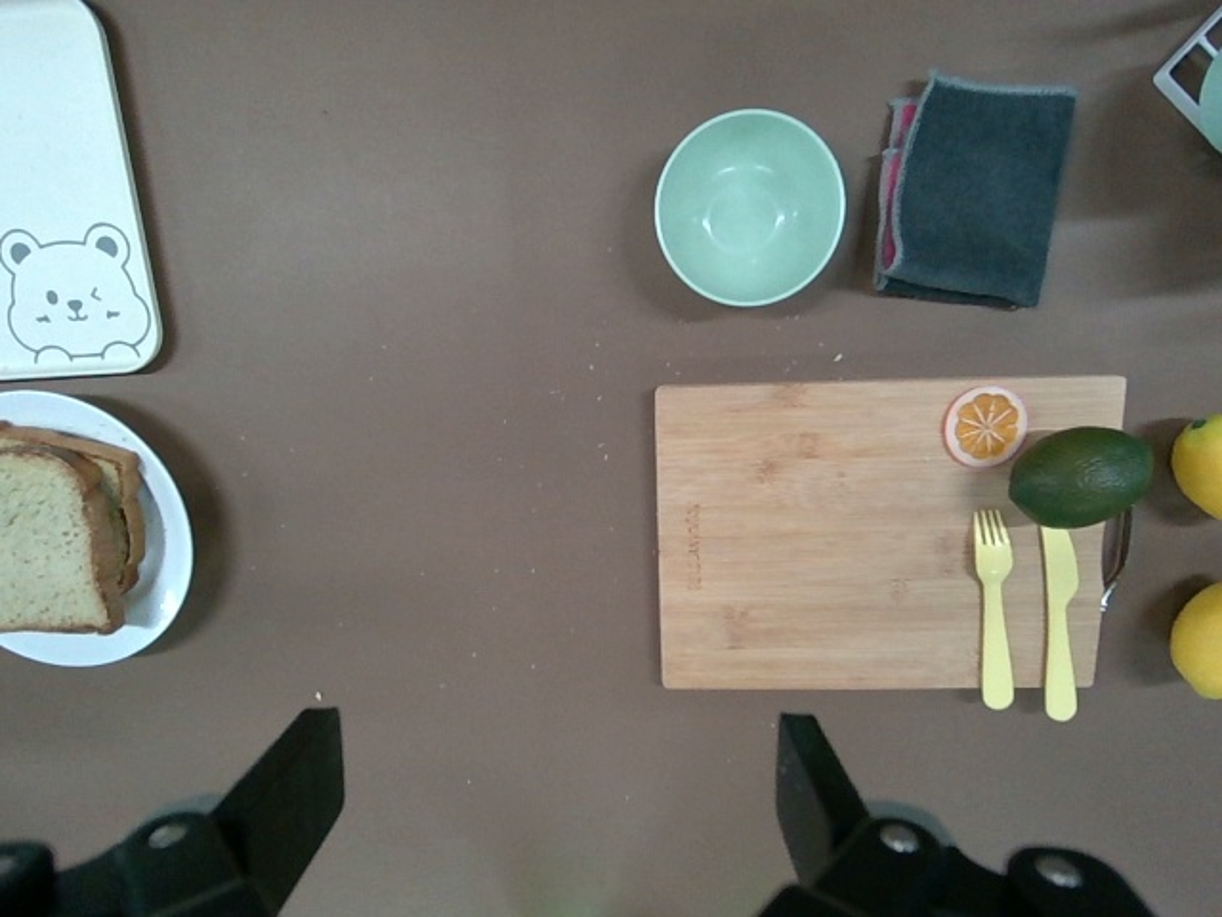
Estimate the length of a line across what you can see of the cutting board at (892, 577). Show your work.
Actual size: about 23.6 cm
Edge pixels: (890, 381), (894, 687)
Size in pixels = sqrt((894 - 890)^2 + (687 - 381)^2) = 306 px
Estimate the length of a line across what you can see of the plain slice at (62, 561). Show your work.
Actual size: about 13.8 cm
Edge pixels: (62, 451), (62, 631)
Size in pixels = 631 - 451 = 180 px
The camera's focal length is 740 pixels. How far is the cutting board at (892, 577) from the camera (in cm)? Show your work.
Distance from the camera = focal length * actual size / size in pixels = 740 * 23.6 / 306 = 57.1 cm
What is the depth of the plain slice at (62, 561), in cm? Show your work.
Distance from the camera = focal length * actual size / size in pixels = 740 * 13.8 / 180 = 56.7 cm
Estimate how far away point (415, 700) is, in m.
0.620
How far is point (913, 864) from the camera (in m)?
0.099
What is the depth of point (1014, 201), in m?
0.487
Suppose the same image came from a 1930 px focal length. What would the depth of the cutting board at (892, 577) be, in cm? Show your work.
Distance from the camera = focal length * actual size / size in pixels = 1930 * 23.6 / 306 = 148.8 cm
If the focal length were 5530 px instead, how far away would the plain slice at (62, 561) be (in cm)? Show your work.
Distance from the camera = focal length * actual size / size in pixels = 5530 * 13.8 / 180 = 424.0 cm
